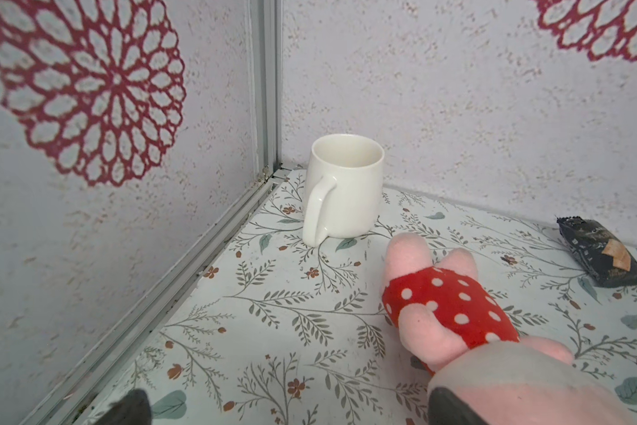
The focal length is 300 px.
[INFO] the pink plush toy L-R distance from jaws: Right 10.0 cm
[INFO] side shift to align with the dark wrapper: Right 30.8 cm
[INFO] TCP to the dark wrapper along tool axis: 20.0 cm
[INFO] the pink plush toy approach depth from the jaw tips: 9.5 cm
